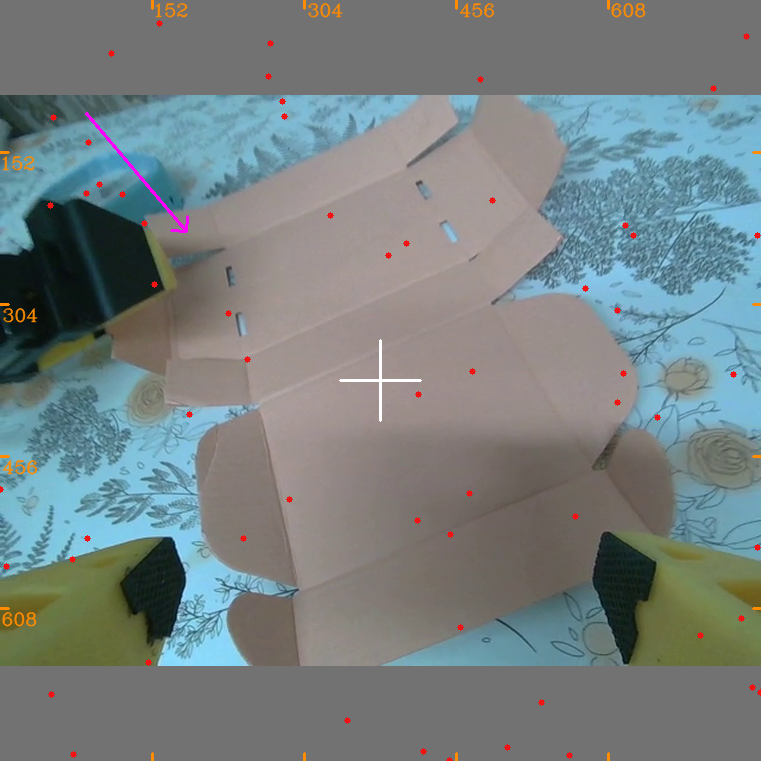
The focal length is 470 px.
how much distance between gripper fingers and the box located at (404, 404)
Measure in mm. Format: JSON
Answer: {"value_mm": 148}
